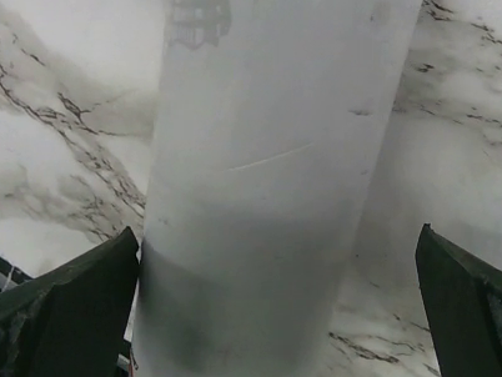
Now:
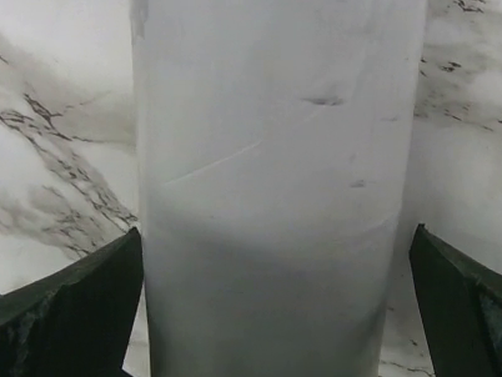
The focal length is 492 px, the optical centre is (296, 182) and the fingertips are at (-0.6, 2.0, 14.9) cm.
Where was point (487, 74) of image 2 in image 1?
[456, 74]
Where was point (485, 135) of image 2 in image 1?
[455, 127]
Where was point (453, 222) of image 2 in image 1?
[429, 206]
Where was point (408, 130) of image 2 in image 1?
[386, 121]
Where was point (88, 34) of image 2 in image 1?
[115, 40]
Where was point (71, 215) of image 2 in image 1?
[95, 201]
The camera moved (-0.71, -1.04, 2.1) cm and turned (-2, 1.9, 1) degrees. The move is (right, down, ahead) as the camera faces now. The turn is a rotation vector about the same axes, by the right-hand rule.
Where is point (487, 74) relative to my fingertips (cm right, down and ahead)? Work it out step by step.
In image 1: (456, 74)
Lens distortion: small
Corrected for the turn = (456, 74) rotated by (2, -1.9, -1) degrees = (437, 54)
Shift in x = 437 − 487 = -50 px
Pixels from centre = 437 − 296 = 141 px
Depth = (focal length × move right − pixels from centre × move ahead) / shift = (492 × (-0.71) − 141 × 2.1) / (-50) = (-349.32 − 296.1) / (-50) = -645.42 / (-50) = 12.9 cm
Right of the camera = (x − centre x) × depth / focal length = (487 − 296) × 12.9 / 492 = 5.0 cm
Down from the camera = (y − centre y) × depth / focal length = (74 − 182) × 12.9 / 492 = -2.8 cm
From the fingertips = (right, down, depth) − fingertips = (5.0, -2.8, 12.9) − (-0.6, 2.0, 14.9) = (5.6, -4.8, -2.0) cm
Between the fingers? no
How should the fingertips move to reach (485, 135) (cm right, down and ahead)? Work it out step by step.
In image 1: (455, 127)
Lens distortion: small
Corrected for the turn = (455, 127) rotated by (2, -1.9, -1) degrees = (437, 108)
Shift in x = 437 − 485 = -48 px
Pixels from centre = 437 − 296 = 141 px
Depth = (focal length × move right − pixels from centre × move ahead) / shift = (492 × (-0.71) − 141 × 2.1) / (-48) = (-349.32 − 296.1) / (-48) = -645.42 / (-48) = 13.4 cm
Right of the camera = (x − centre x) × depth / focal length = (485 − 296) × 13.4 / 492 = 5.1 cm
Down from the camera = (y − centre y) × depth / focal length = (135 − 182) × 13.4 / 492 = -1.3 cm
From the fingertips = (right, down, depth) − fingertips = (5.1, -1.3, 13.4) − (-0.6, 2.0, 14.9) = (5.7, -3.3, -1.5) cm
Between the fingers? no
